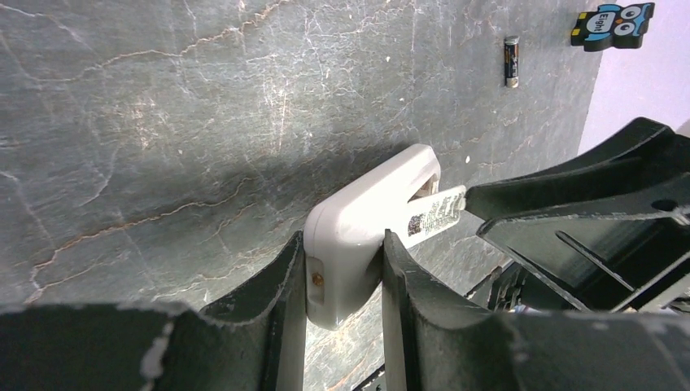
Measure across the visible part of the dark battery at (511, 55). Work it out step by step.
Physical size ≈ 4.2 cm
Endpoints: (511, 36), (511, 87)
Apparent size = 87 - 36 = 51 px
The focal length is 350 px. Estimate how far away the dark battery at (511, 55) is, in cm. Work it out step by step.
Distance = focal length * physical size / apparent size = 350 * 4.2 / 51 = 28.8 cm
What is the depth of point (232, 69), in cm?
12.5
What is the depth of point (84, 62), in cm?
9.4
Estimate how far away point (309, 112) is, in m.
0.15
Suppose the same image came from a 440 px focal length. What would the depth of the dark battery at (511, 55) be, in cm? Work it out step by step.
Distance = focal length * physical size / apparent size = 440 * 4.2 / 51 = 36.2 cm
